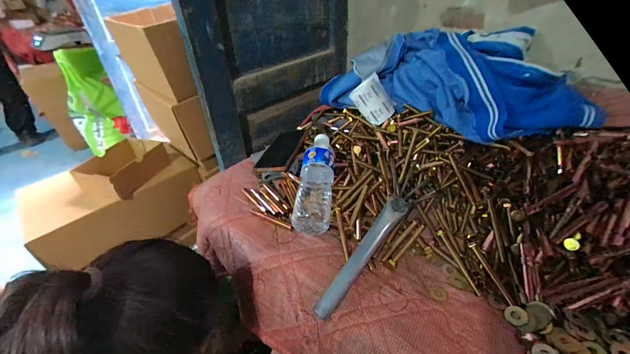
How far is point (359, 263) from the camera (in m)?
0.40
